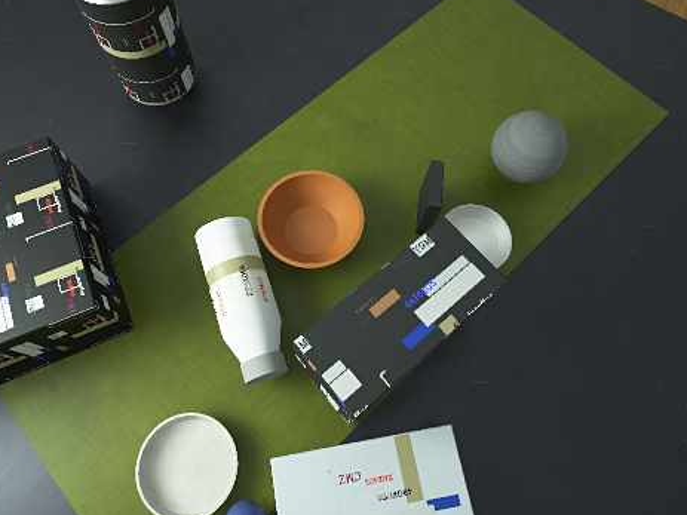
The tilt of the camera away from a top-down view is 19°.
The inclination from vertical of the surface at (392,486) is 90°.
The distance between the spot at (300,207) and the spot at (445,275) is 0.15 m.
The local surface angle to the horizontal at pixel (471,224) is 2°.
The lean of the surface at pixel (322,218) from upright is 89°.
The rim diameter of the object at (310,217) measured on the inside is 0.07 m.
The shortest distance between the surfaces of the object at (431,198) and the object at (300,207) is 0.04 m.
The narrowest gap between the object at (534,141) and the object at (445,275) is 0.10 m.
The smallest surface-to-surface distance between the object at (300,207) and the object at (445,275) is 0.03 m.
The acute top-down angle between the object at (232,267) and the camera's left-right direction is 70°.
